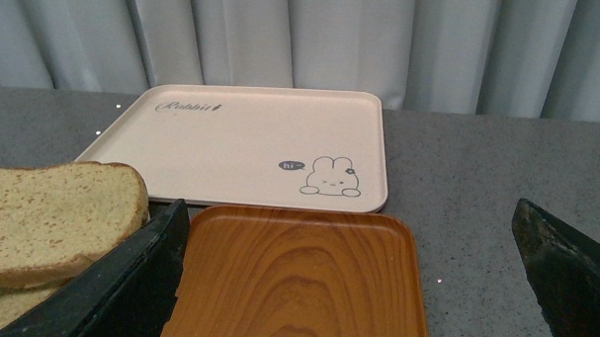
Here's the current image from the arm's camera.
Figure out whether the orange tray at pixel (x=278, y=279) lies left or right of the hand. left
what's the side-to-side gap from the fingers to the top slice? 0.218 meters left
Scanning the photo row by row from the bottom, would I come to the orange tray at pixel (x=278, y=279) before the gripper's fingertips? yes
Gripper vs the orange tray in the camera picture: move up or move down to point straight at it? down
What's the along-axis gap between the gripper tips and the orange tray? 0.156 meters
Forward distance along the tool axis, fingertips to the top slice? 0.166 meters
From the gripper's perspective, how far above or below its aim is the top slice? 0.162 meters down
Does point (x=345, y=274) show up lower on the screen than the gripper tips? yes
